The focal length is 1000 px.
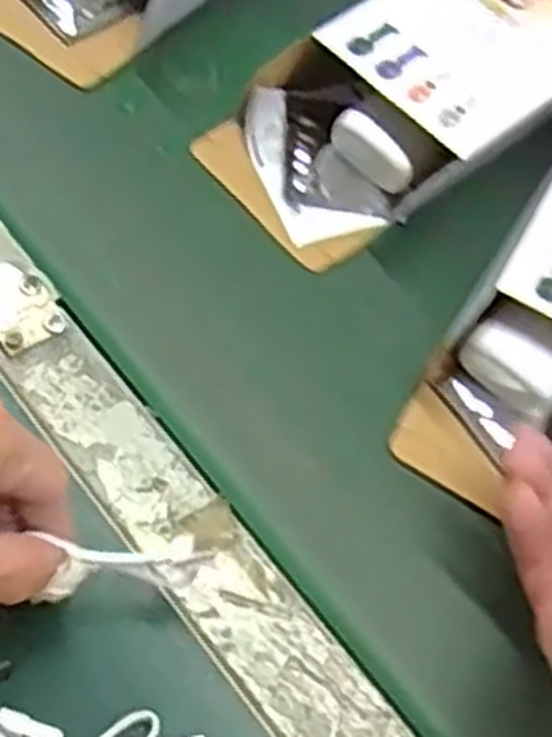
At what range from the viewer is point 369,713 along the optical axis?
14.67 inches

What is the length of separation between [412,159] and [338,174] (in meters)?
0.041

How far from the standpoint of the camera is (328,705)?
14.60 inches

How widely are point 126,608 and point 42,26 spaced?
305 mm

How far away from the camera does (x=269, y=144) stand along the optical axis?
49.7 cm

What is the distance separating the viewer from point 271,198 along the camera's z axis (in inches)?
19.12

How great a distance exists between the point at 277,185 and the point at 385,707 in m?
0.246

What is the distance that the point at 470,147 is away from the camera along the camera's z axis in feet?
1.509

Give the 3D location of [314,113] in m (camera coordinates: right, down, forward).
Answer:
(0.019, -0.129, 0.504)

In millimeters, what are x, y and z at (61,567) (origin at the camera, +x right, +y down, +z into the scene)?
(-70, 65, 325)

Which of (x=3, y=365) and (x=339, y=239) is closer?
(x=3, y=365)

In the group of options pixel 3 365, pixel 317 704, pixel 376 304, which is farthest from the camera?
pixel 376 304

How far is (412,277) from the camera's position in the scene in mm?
477

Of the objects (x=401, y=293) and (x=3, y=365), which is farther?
(x=401, y=293)

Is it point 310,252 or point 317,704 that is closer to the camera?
point 317,704

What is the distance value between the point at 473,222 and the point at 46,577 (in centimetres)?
27.7

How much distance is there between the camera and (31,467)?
0.306 meters

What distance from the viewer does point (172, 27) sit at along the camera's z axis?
0.523 meters

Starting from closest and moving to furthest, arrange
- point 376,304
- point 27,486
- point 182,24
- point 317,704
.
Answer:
point 27,486 → point 317,704 → point 376,304 → point 182,24

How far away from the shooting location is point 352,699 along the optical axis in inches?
14.71

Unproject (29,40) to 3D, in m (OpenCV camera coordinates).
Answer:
(-0.127, -0.170, 0.500)

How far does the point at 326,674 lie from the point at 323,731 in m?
0.020

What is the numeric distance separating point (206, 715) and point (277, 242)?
0.217 meters
